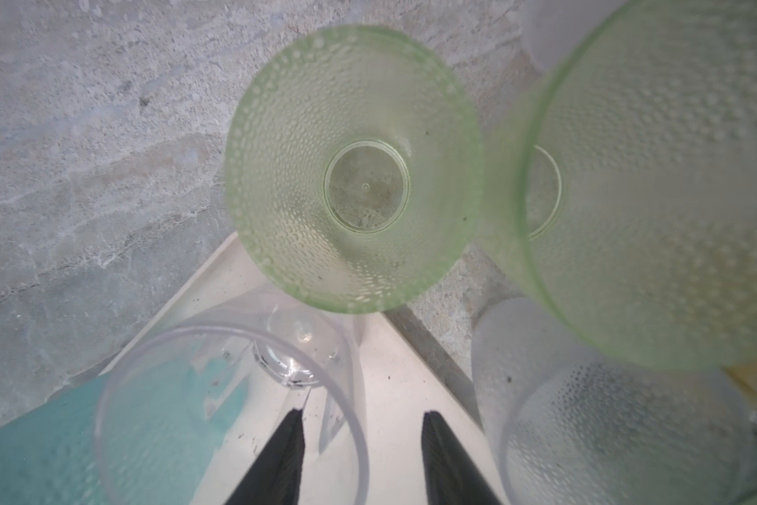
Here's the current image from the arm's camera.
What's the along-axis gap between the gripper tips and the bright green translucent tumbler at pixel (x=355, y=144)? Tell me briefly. 101 mm more.
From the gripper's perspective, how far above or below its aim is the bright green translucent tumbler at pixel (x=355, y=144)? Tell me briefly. Looks like 67 mm up.
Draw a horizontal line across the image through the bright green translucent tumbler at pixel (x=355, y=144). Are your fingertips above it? No.
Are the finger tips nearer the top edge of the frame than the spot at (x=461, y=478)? Yes.
